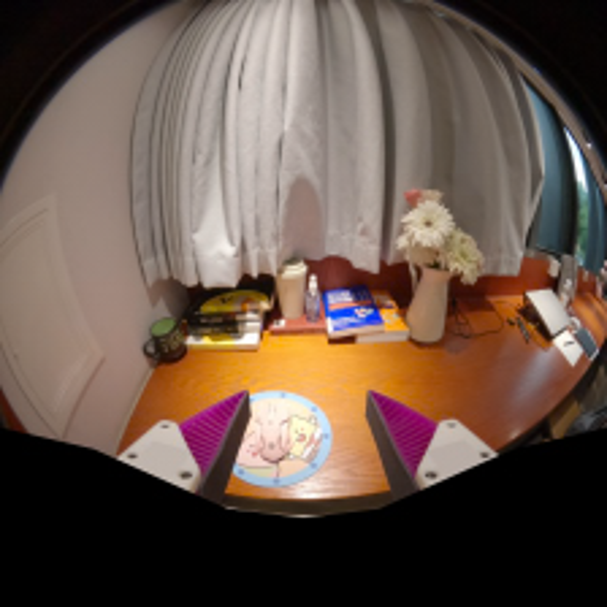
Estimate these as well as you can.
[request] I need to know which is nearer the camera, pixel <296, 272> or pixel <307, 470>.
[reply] pixel <307, 470>
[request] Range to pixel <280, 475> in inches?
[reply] 12.6in
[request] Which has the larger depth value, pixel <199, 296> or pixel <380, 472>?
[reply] pixel <199, 296>
